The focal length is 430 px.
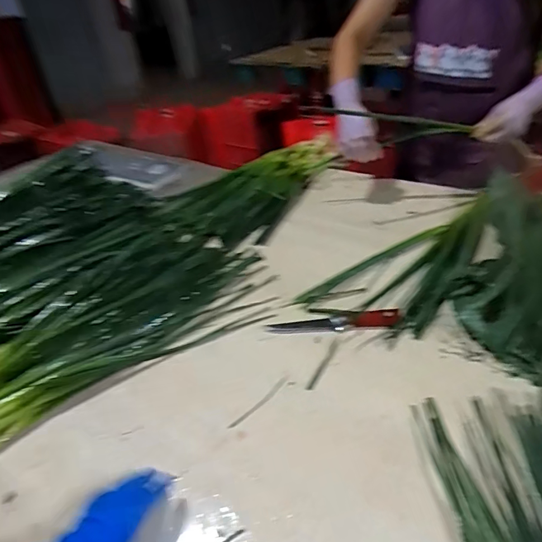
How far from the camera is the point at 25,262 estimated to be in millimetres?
869

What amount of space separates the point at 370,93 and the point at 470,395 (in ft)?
7.112

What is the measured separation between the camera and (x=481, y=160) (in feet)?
4.296

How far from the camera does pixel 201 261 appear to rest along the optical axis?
2.957ft

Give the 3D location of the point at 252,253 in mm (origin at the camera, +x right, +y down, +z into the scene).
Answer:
(-39, -37, 942)

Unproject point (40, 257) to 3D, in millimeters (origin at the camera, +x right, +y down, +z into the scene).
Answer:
(-462, -26, 870)

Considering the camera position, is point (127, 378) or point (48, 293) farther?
point (48, 293)

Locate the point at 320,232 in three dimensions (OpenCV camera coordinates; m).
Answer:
(0.117, -0.091, 1.025)

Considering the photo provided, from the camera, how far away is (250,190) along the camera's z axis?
3.719 feet

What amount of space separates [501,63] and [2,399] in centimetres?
129.5

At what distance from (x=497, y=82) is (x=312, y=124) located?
1792 mm

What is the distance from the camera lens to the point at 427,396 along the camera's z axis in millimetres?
614

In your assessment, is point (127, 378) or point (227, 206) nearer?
point (127, 378)

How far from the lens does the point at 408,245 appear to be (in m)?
0.939

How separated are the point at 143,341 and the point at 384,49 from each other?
2.150 meters

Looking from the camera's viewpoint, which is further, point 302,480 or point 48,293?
point 48,293

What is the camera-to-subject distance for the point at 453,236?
3.056 feet

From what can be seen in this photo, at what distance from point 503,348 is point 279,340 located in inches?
13.70

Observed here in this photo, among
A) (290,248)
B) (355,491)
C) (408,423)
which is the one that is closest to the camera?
(355,491)

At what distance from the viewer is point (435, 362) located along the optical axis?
0.664 m

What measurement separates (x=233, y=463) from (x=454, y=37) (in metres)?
1.138

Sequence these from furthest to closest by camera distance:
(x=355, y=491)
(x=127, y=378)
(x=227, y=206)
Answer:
(x=227, y=206) > (x=127, y=378) > (x=355, y=491)

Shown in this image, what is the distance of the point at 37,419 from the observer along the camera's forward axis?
65.8 centimetres
